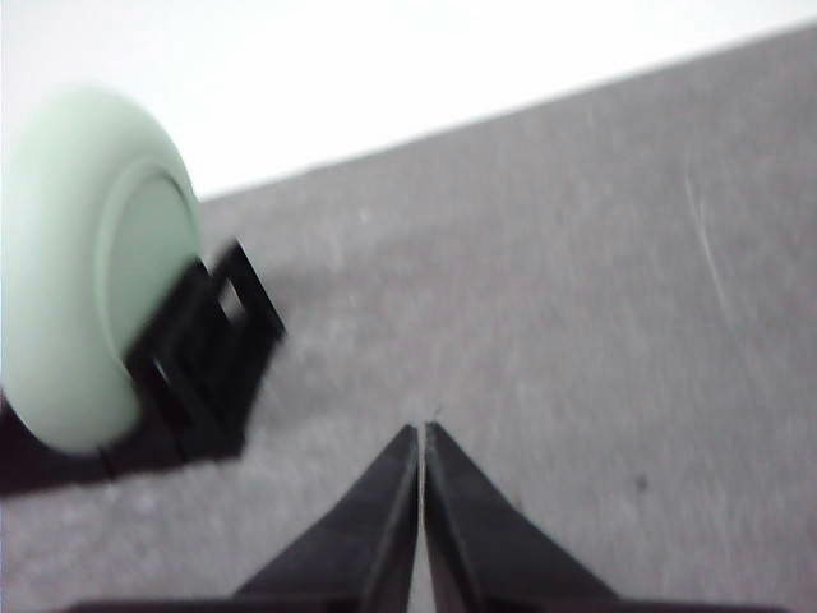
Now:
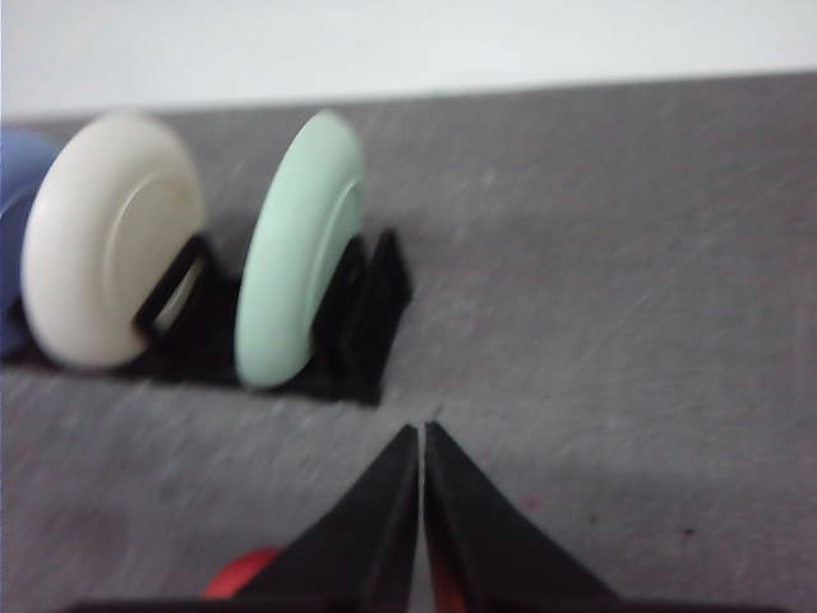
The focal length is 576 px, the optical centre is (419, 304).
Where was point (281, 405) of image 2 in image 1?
[113, 489]
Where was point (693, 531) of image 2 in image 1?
[645, 483]
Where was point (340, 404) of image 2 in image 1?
[188, 467]
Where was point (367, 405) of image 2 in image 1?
[223, 458]
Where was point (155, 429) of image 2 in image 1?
out of view
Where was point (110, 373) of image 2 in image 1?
out of view
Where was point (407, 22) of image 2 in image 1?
[264, 104]
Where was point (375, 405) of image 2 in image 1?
[237, 455]
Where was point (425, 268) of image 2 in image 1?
[299, 306]
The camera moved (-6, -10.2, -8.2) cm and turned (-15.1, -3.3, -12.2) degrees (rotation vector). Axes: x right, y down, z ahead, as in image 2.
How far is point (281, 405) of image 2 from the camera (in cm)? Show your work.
Match in image 1: (113, 489)
Lens distortion: small
Without the rotation = (113, 489) rotated by (15.1, 3.3, 12.2) degrees = (149, 269)
Disparity in y = 269 - 405 = -136 px
Pixels from centre = 269 - 304 = -35 px
Depth = (focal length * move down - pixels from centre * move ahead) / disparity = (576 * (-10.2) - (-35) * (-8.2)) / (-136) = (-5875.2 - 287) / (-136) = -6162.2 / (-136) = 45.3 cm
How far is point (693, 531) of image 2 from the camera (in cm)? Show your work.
Match in image 1: (645, 483)
Lens distortion: small
Without the rotation = (645, 483) rotated by (15.1, 3.3, 12.2) degrees = (644, 374)
Disparity in y = 374 - 531 = -157 px
Pixels from centre = 374 - 304 = 70 px
Depth = (focal length * move down - pixels from centre * move ahead) / disparity = (576 * (-10.2) - 70 * (-8.2)) / (-157) = (-5875.2 - (-574)) / (-157) = -5301.2 / (-157) = 33.8 cm
